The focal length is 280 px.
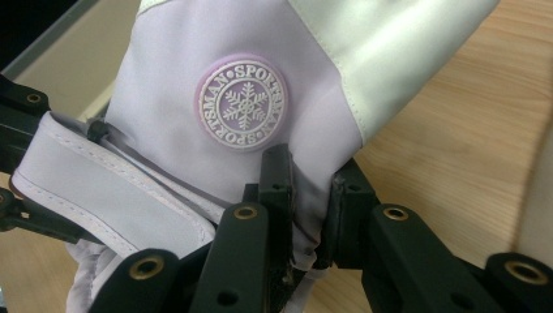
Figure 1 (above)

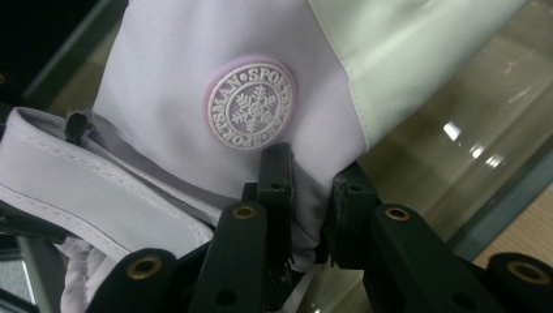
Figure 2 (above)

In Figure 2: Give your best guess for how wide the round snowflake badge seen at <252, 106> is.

2.5 cm

